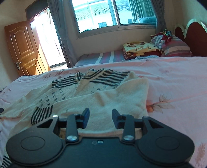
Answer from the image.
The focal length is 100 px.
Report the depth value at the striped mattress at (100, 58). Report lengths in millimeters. About 1526 millimeters from the camera.
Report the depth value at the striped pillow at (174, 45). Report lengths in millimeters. About 888 millimeters from the camera.
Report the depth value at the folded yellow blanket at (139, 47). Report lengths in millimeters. About 1187 millimeters from the camera.
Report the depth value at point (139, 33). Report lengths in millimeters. About 1528 millimeters from the camera.
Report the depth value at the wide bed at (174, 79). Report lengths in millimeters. About 257 millimeters from the camera.
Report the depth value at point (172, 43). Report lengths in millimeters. About 906 millimeters from the camera.
